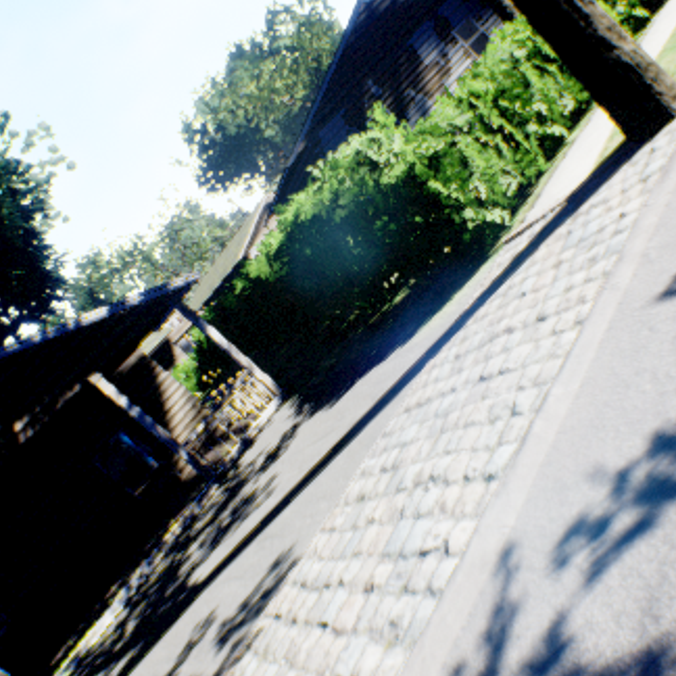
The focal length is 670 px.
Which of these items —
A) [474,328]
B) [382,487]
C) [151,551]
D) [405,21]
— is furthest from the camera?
[405,21]

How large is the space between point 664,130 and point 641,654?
23.1ft

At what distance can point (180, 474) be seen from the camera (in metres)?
19.9

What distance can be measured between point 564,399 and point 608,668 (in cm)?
247

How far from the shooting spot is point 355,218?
11494mm

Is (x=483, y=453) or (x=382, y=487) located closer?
(x=483, y=453)

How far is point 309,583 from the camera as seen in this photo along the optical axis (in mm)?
6944

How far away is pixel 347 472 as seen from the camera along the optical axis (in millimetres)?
8631

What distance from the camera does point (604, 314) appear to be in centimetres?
587

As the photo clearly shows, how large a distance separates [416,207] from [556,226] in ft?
8.81

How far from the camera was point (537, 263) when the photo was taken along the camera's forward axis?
27.1 ft

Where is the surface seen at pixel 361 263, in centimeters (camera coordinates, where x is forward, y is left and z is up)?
(1346, -54, 153)

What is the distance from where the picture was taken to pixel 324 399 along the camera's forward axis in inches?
509

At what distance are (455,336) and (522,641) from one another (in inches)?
216

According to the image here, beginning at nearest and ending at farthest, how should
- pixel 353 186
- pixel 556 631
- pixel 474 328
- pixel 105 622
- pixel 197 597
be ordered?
1. pixel 556 631
2. pixel 474 328
3. pixel 197 597
4. pixel 353 186
5. pixel 105 622

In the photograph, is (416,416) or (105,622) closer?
(416,416)

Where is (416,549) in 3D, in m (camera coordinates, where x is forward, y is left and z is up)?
(5.54, -0.66, -1.71)

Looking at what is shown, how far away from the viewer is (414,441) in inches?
290

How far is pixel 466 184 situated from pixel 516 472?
21.2ft

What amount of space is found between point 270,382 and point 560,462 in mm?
11993

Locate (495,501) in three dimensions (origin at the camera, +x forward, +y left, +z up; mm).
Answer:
(5101, -1221, -1235)

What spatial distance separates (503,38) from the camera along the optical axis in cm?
1310

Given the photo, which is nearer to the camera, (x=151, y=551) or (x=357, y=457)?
(x=357, y=457)
